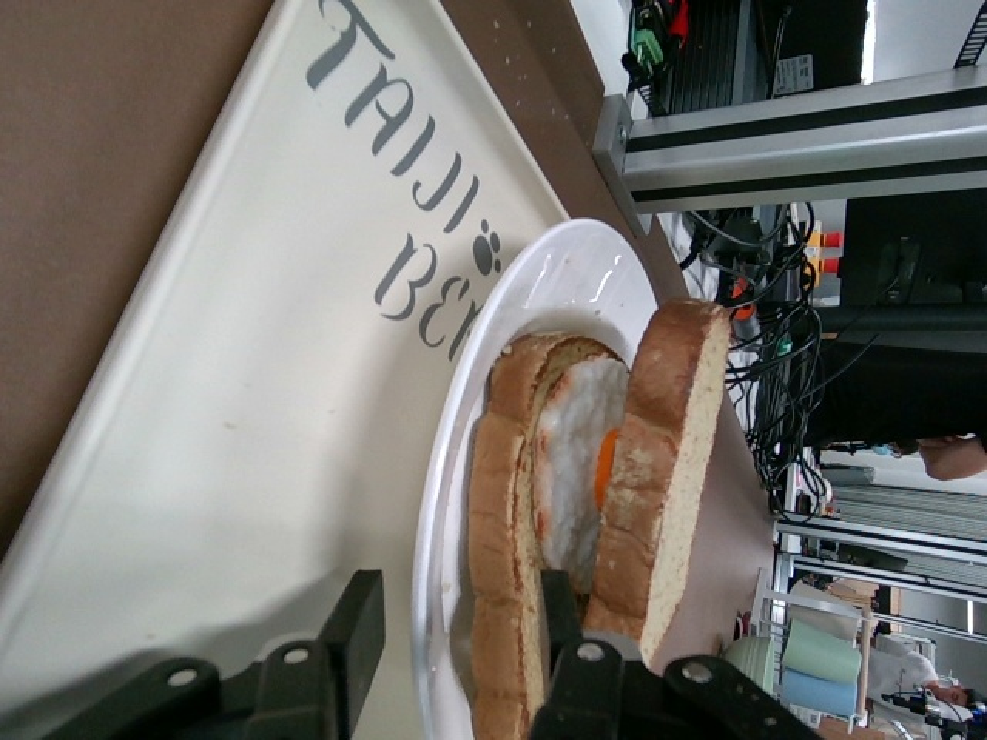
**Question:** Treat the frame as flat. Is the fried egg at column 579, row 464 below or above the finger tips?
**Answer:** above

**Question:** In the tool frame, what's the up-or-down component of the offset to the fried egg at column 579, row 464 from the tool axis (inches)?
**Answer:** 1.1 inches up

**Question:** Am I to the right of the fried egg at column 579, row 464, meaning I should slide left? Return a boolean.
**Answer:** false

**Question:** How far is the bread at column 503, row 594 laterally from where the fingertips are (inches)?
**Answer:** 0.5 inches right

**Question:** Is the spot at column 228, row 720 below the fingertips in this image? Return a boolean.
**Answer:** true

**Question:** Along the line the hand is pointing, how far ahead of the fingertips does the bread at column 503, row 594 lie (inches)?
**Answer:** approximately 1.0 inches

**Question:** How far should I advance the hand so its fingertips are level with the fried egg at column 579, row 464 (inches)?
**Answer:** approximately 1.9 inches

